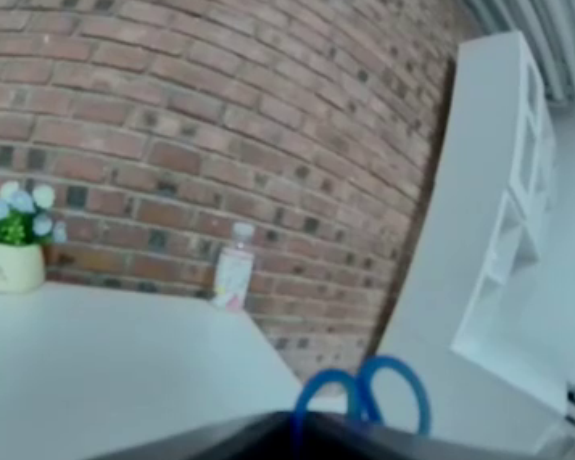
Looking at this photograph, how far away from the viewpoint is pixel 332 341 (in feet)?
2.417

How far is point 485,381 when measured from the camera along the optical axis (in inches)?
17.35

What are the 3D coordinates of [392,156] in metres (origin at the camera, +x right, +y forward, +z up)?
(0.328, 0.754, 0.244)

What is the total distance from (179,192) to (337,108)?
1.481 feet

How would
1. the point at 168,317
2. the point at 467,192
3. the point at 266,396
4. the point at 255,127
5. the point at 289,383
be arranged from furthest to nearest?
1. the point at 467,192
2. the point at 255,127
3. the point at 168,317
4. the point at 289,383
5. the point at 266,396

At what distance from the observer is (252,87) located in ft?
1.745

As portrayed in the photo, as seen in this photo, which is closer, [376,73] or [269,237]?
[269,237]

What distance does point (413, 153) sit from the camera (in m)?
0.799

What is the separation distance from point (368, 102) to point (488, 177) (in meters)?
0.417

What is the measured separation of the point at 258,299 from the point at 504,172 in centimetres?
78.8

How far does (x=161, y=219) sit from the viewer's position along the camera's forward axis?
0.476 meters

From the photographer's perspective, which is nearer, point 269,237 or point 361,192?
point 269,237

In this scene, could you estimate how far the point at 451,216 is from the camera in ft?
2.276

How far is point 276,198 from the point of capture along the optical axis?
589 mm

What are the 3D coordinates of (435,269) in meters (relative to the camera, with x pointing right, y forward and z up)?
(0.466, 0.688, -0.106)

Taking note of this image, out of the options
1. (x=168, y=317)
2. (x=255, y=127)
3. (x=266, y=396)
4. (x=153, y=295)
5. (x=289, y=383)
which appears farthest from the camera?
(x=255, y=127)

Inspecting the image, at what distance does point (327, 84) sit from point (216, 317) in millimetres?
625

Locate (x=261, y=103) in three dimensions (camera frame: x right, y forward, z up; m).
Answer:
(-0.057, 0.546, 0.288)

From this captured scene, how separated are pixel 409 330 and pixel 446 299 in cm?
16.0

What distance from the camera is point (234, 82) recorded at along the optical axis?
1.685 ft

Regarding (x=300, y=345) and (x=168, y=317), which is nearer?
(x=168, y=317)

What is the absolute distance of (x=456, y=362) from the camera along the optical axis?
20.81 inches

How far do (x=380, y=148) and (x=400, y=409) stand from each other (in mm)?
844
